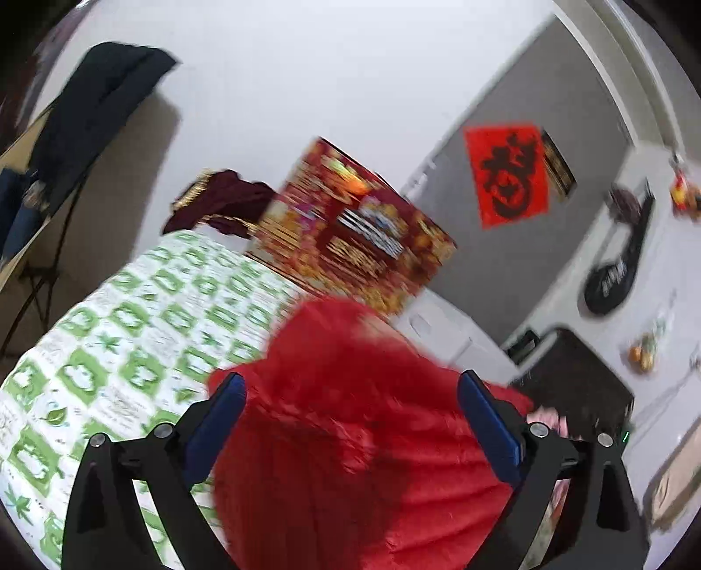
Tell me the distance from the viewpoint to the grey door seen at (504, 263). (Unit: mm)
About 825 millimeters from the camera.
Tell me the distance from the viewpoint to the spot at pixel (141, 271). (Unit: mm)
About 264 millimeters from the camera.
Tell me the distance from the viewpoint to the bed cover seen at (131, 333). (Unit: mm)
About 196 millimeters from the camera.
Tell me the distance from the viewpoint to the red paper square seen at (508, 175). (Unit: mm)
About 682 millimeters from the camera.
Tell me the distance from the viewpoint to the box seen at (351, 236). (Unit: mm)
About 526 millimeters from the camera.
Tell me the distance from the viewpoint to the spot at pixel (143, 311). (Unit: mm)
About 224 millimeters from the camera.
